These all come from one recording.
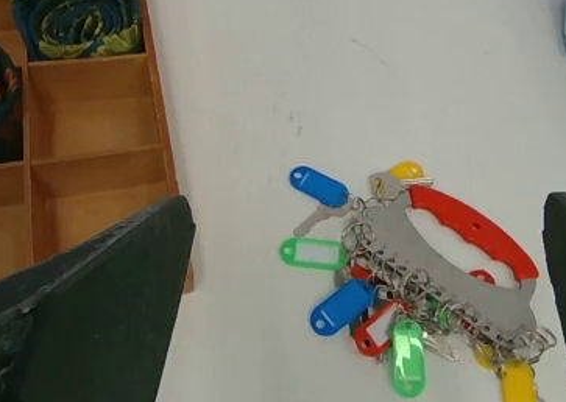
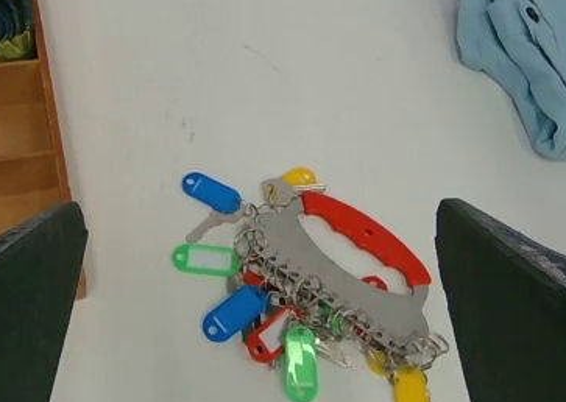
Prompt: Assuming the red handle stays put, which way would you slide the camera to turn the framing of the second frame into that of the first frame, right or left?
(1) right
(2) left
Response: (2)

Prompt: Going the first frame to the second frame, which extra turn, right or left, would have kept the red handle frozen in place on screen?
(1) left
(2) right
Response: (1)

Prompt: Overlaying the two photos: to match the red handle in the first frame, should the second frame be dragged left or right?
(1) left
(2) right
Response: (2)

